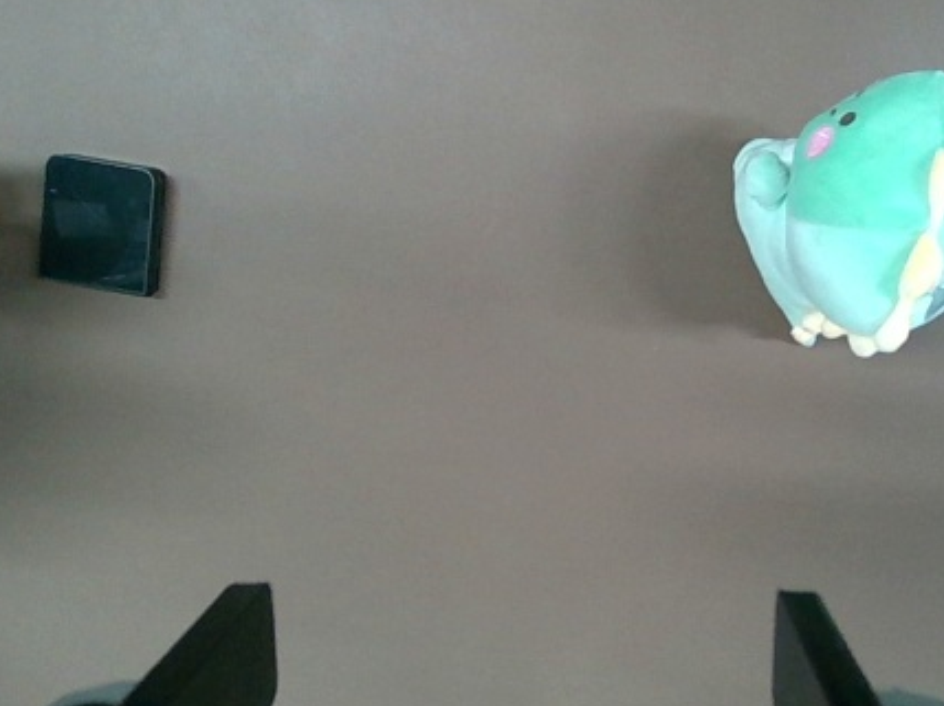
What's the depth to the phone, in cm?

54.8

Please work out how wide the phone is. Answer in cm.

7.9

